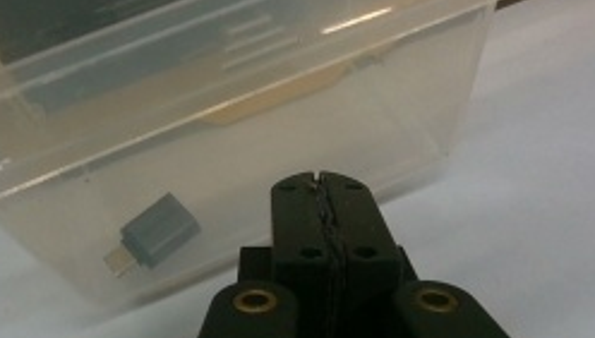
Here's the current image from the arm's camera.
Guess how far the small grey adapter @ 157,233 is from the lens. I need it in cm. Digits only.
Answer: 13.7
Work out how far the spot at 53,152 is from the camera's viewpoint. I need it in cm. Digits only.
Answer: 9.4
Could you work out the distance between the spot at 538,300 and the small grey adapter @ 157,233? I need it in cm. Digits only.
Answer: 11.0
If you measured from the camera, how much farther would the spot at 502,85 be than the spot at 32,101? I need it in cm. Digits only.
Answer: 12.0
Say the depth of the spot at 56,214. I need it in cm. Digits only.
Answer: 11.3
Measure how far the spot at 502,85 and the spot at 53,152 are from each other. I need it in cm. Digits only.
Answer: 16.8
dist the spot at 32,101 to the spot at 500,221? I need it in cm. Digits only.
Answer: 14.0
